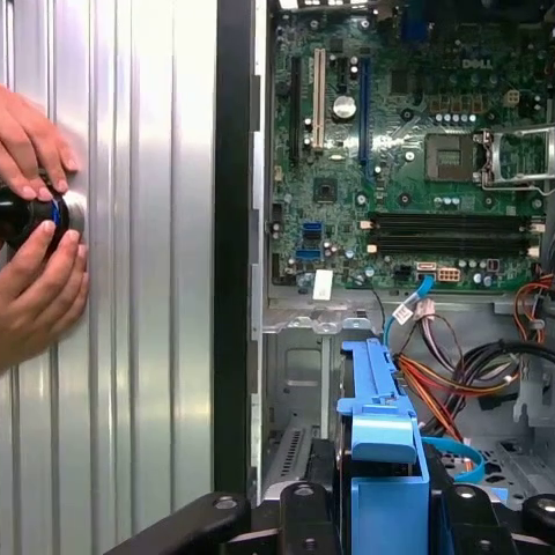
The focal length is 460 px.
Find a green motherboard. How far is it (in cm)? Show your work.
Pixel: (380, 202)
Opposite edges: (405, 289), (412, 39)
Apparent size = sqrt((412 - 405)**2 + (289 - 39)**2) = 250 px
Real size ~ 22.4 cm
Distance = focal length * real size / apparent size = 460 * 22.4 / 250 = 41.2 cm
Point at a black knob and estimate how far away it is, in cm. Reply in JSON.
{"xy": [13, 216], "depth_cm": 38.6}
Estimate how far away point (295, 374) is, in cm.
43.7
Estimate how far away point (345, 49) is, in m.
0.407
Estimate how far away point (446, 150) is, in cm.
40.9
